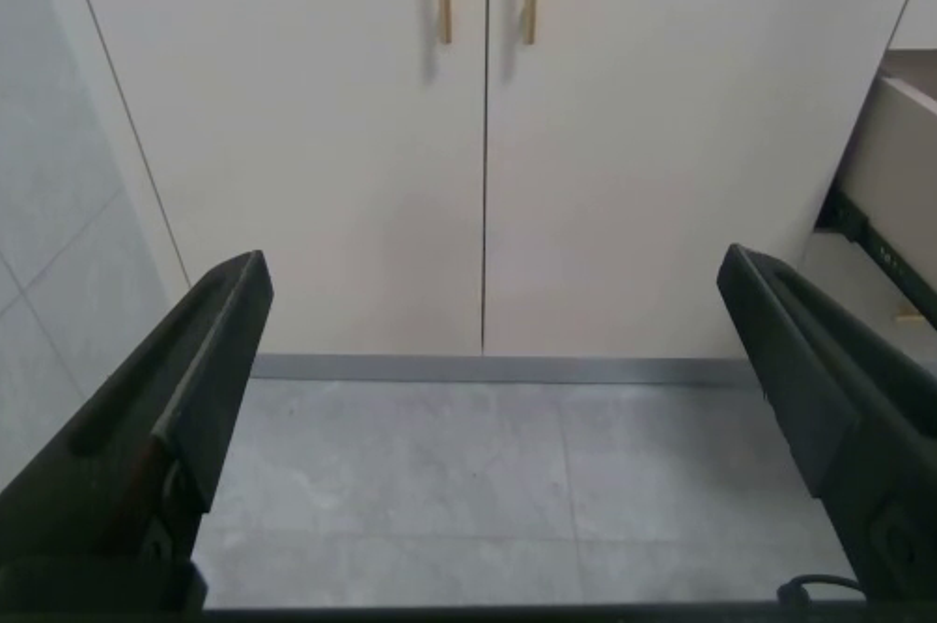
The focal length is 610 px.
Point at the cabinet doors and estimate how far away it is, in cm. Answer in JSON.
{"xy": [607, 138], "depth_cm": 68.9}
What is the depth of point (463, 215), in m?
0.767
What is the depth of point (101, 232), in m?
0.714
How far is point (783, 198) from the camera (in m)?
0.729
